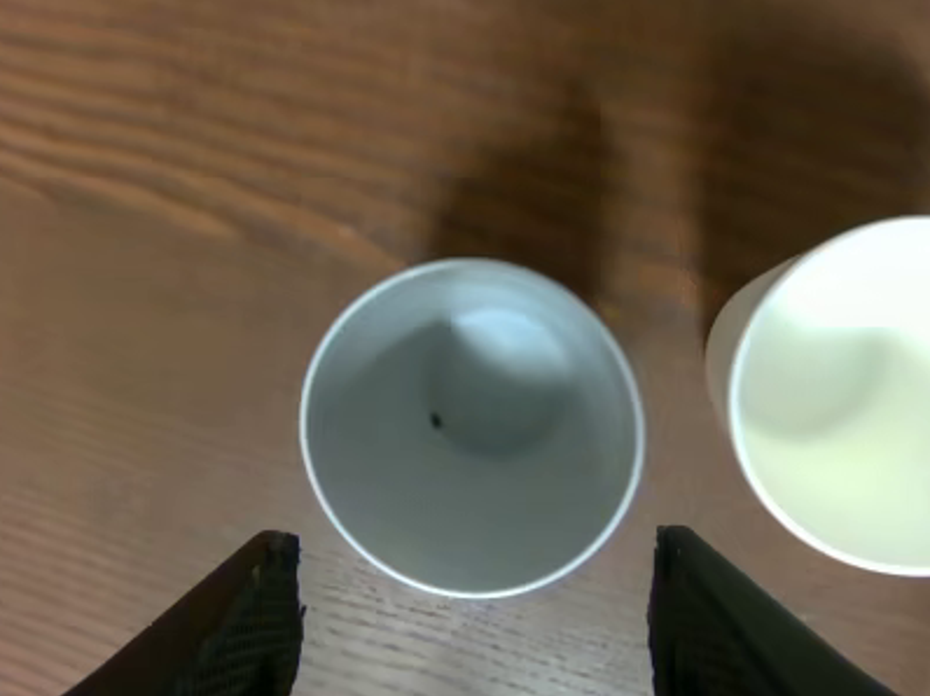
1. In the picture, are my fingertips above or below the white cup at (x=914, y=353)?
below
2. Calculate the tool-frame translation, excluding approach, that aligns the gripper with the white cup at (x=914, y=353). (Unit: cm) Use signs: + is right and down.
13.7, 4.1
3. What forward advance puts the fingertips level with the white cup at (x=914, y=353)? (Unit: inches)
4.9
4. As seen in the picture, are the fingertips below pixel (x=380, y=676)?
no
